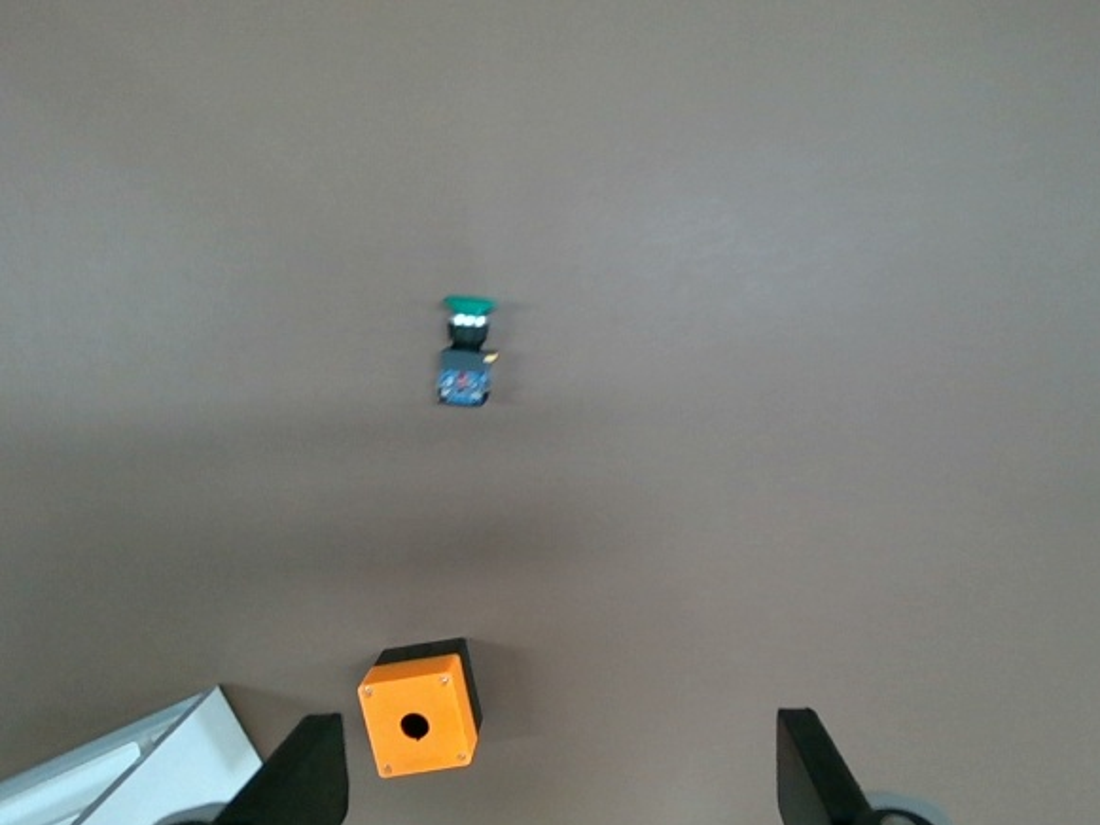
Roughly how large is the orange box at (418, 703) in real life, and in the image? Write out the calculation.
True size ≈ 9.7 cm
Edges: (407, 645), (432, 768)
Size in pixels = √((432 − 407)² + (768 − 645)²) = 126 px
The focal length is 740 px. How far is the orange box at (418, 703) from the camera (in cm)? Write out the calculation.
Distance = focal length × true size / size in pixels = 740 × 9.7 / 126 = 57.0 cm
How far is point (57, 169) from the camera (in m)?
0.538
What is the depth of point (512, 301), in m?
0.558
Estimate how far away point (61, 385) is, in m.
0.567
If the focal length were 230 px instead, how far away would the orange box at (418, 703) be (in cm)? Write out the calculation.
Distance = focal length × true size / size in pixels = 230 × 9.7 / 126 = 17.7 cm
